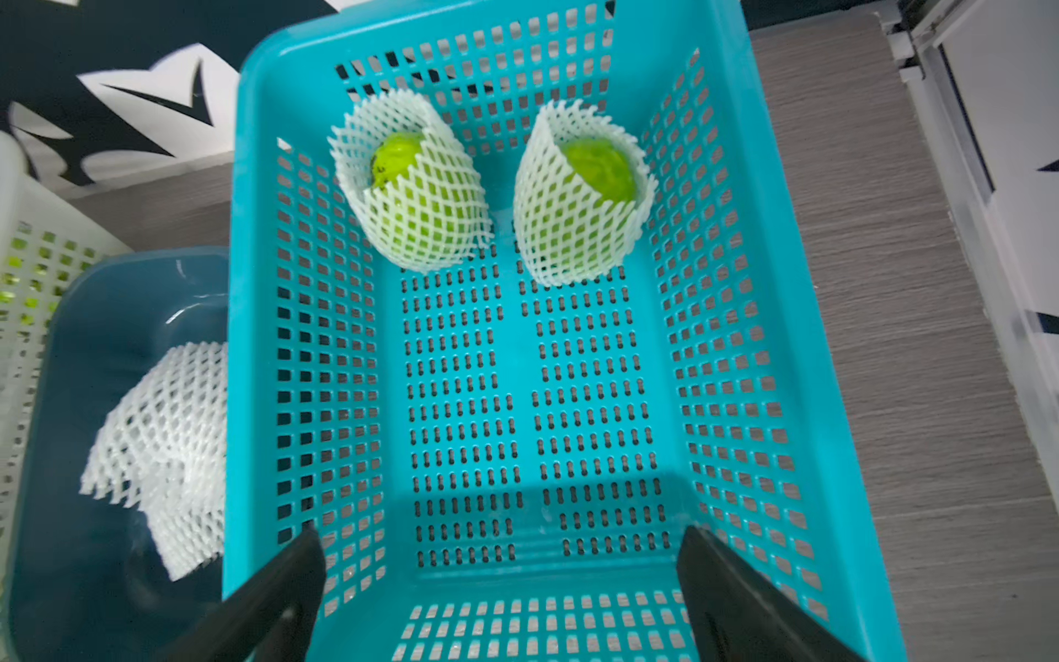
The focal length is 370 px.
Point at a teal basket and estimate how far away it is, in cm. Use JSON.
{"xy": [502, 433], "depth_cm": 26.1}
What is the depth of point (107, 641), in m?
0.238
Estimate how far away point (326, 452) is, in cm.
22.0
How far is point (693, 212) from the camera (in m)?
0.204
